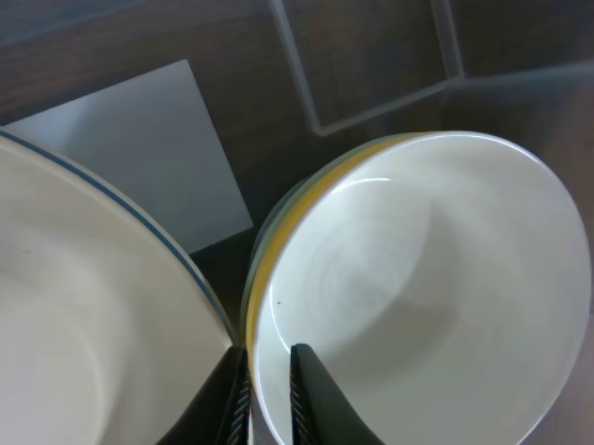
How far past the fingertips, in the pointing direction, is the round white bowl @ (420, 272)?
6.9 centimeters

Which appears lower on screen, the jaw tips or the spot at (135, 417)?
the spot at (135, 417)

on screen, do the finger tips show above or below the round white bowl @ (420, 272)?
below

